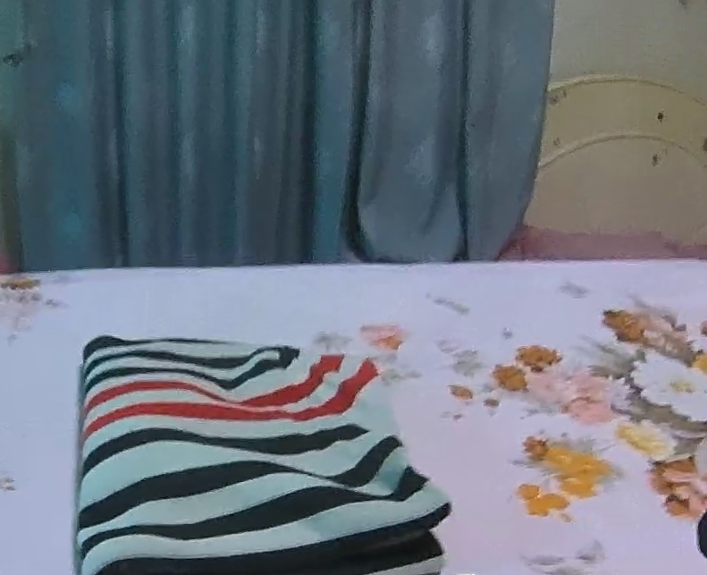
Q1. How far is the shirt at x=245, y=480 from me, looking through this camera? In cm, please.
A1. Approximately 41 centimetres.

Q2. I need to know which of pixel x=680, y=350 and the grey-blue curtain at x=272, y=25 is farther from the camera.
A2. The grey-blue curtain at x=272, y=25.

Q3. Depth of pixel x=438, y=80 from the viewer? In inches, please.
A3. Approximately 74 inches.

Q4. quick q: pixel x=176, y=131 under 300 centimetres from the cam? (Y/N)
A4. Y.

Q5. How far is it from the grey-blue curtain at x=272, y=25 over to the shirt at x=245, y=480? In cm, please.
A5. Approximately 160 centimetres.

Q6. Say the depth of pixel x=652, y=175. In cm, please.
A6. Approximately 231 centimetres.

